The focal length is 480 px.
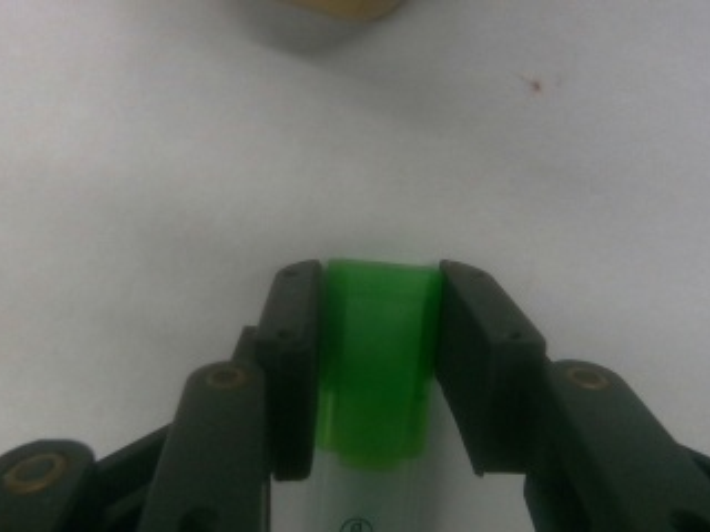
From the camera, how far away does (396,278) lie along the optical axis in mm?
87

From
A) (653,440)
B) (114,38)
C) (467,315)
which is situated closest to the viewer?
(653,440)

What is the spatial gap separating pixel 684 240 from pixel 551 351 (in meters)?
0.040

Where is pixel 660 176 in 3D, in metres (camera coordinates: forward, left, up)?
(0.112, -0.069, 0.021)

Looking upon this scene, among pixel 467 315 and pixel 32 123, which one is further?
pixel 32 123

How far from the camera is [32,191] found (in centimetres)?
10.8

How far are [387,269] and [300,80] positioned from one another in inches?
1.95

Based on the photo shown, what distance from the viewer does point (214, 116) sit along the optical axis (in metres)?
0.107

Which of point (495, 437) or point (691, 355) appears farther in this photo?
point (691, 355)

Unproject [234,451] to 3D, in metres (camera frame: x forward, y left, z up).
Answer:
(0.055, 0.014, -0.021)

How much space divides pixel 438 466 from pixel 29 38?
137mm

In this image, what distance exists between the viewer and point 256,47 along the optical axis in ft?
0.348

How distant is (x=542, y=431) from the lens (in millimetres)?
68

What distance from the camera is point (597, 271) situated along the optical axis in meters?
0.113

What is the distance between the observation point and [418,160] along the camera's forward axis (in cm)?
11.0

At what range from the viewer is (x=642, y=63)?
4.31 inches

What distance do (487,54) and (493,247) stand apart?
0.141ft
